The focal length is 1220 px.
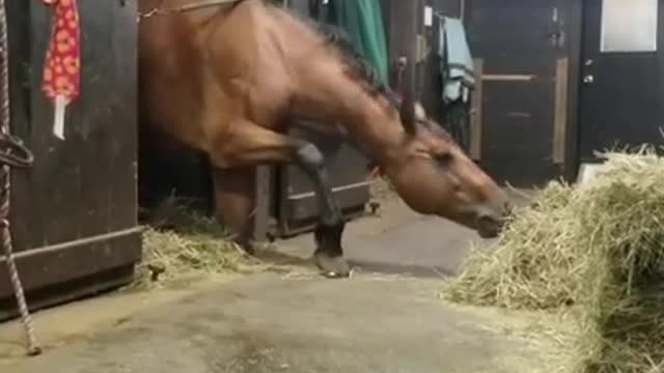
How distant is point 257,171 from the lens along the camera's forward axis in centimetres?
519

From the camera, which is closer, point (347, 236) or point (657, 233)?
point (657, 233)

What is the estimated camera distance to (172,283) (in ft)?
13.9

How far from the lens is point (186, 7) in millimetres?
4793

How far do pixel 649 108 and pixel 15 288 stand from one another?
257 inches

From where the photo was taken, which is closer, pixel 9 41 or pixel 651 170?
pixel 651 170

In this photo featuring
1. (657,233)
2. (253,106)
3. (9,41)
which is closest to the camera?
(657,233)

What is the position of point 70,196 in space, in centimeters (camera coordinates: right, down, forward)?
(-80, 3, 373)

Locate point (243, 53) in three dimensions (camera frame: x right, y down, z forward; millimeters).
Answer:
(-347, -521, 4762)

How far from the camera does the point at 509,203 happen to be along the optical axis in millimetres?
4996

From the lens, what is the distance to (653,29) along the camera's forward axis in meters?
8.76

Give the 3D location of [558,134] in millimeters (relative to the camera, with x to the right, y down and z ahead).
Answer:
(1664, -385, 8945)

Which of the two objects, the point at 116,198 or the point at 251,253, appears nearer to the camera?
the point at 116,198

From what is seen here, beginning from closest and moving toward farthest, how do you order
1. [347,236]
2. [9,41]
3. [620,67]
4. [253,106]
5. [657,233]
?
[657,233]
[9,41]
[253,106]
[347,236]
[620,67]

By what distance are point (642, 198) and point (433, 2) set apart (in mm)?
6447

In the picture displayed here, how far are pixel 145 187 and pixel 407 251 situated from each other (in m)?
1.17

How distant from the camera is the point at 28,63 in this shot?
3.50 metres

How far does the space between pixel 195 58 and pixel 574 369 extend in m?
2.65

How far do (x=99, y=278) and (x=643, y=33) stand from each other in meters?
5.87

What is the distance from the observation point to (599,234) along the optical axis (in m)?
2.44

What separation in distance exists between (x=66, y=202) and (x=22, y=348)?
2.41ft

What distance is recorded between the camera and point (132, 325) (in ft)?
11.2

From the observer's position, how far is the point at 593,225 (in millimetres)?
2453
